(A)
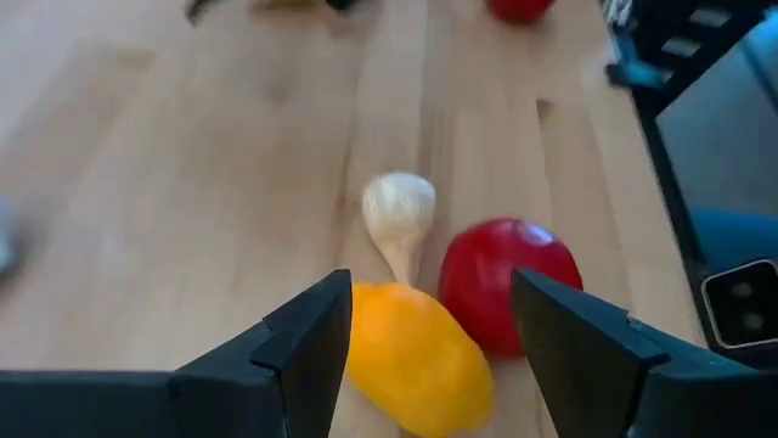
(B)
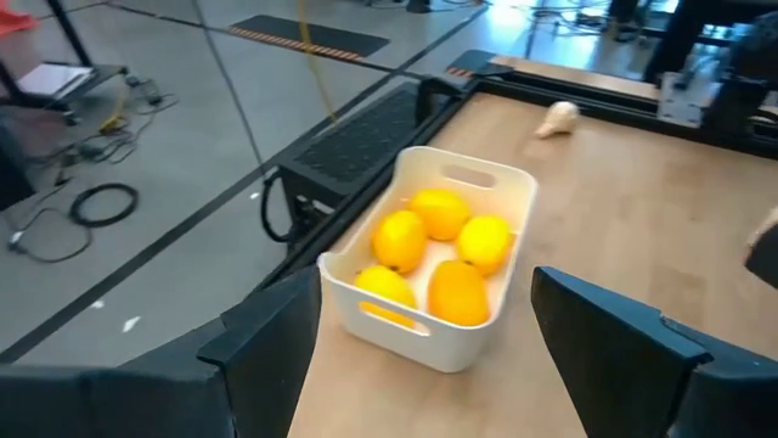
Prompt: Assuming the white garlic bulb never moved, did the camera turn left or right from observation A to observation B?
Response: left

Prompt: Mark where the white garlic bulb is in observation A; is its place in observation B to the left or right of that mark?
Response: right

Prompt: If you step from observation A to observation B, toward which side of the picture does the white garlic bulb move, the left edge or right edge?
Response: right edge

